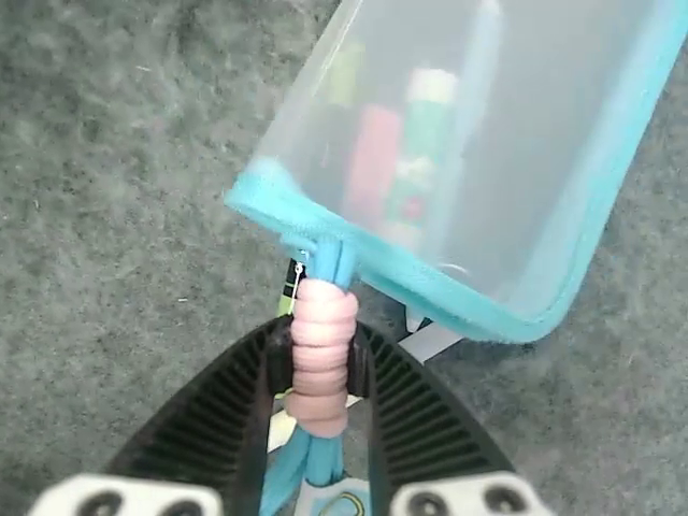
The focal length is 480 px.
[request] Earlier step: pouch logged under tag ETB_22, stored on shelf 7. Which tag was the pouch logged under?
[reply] ETB_22
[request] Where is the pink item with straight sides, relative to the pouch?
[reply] Inside or behind its see-through panel
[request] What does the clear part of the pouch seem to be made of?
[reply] Translucent plastic
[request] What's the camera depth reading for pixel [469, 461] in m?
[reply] 0.085 m
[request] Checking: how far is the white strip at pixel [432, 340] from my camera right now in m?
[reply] 0.202 m
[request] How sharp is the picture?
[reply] It is somewhat soft and blurry, with the items seen through the pouch looking hazy.
